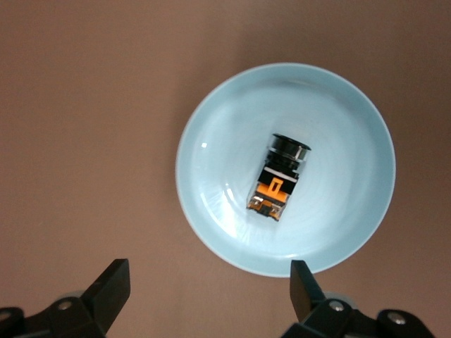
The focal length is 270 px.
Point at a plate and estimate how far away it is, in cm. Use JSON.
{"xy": [337, 205], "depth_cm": 24.7}
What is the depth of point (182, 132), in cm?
25.6
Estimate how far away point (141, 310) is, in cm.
28.6
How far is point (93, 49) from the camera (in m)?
0.253
